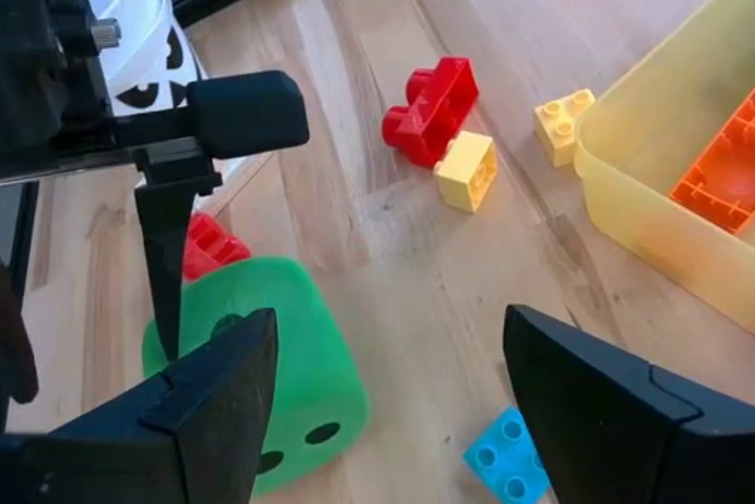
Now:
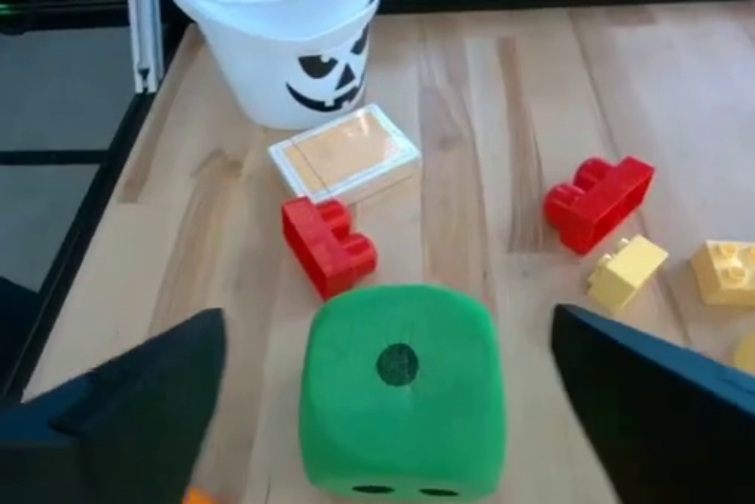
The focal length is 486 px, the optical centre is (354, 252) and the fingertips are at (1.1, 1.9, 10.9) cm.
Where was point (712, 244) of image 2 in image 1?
[539, 110]
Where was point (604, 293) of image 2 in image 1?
[454, 198]
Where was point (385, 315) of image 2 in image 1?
[209, 298]
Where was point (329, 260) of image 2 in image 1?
[199, 273]
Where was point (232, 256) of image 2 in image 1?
[134, 298]
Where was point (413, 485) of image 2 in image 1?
[297, 433]
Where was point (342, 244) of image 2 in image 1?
[209, 254]
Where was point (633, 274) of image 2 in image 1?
[464, 171]
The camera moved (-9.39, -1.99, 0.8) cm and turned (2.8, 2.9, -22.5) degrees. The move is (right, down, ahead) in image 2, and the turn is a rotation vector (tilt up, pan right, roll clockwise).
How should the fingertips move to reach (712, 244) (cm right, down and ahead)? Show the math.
Match in image 1: (539, 110)
Lens distortion: small
Corrected for the turn = (539, 110) rotated by (-2.8, -2.9, 22.5) degrees = (545, 211)
Shift in x = 545 − 712 = -167 px
Pixels from centre = 545 − 354 = 191 px
Depth = (focal length × move right − pixels from centre × move ahead) / shift = (486 × (-9.39) − 191 × 0.8) / (-167) = (-4563.54 − 152.8) / (-167) = -4716.34 / (-167) = 28.2 cm
Right of the camera ≈ 21.1 cm
Down from the camera ≈ -0.5 cm
Offset = (right, down, depth) − fingertips = (21.1, -0.5, 28.2) − (1.1, 1.9, 10.9) = (20.0, -2.4, 17.3) cm
If I closed now, would that point be between the fingertips? no
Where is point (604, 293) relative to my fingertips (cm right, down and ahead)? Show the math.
Match in image 1: (454, 198)
Lens distortion: small
Corrected for the turn = (454, 198) rotated by (-2.8, -2.9, 22.5) degrees = (437, 259)
Shift in x = 437 − 604 = -167 px
Pixels from centre = 437 − 354 = 83 px
Depth = (focal length × move right − pixels from centre × move ahead) / shift = (486 × (-9.39) − 83 × 0.8) / (-167) = (-4563.54 − 66.4) / (-167) = -4629.94 / (-167) = 27.7 cm
Right of the camera ≈ 14.4 cm
Down from the camera ≈ 2.4 cm
Offset = (right, down, depth) − fingertips = (14.4, 2.4, 27.7) − (1.1, 1.9, 10.9) = (13.3, 0.5, 16.8) cm
If I closed now, would that point be between the fingertips? no
